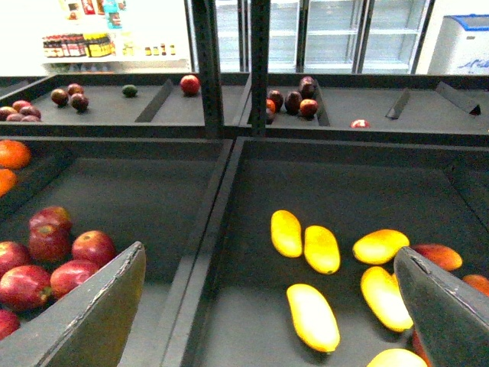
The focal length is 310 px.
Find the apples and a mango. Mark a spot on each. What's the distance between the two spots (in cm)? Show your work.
Apples: pixel (50, 243), depth ~ 59.5 cm
Mango: pixel (312, 316), depth ~ 46.2 cm
Offset across the image ~ 49.6 cm
Depth offset = 59.5 - 46.2 = 13.3 cm
Straight-line distance = sqrt(offset across the image**2 + depth offset**2) = sqrt(49.6**2 + 13.3**2) = 51.4 cm
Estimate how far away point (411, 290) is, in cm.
9.1
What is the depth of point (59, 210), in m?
0.662
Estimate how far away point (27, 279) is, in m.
0.501
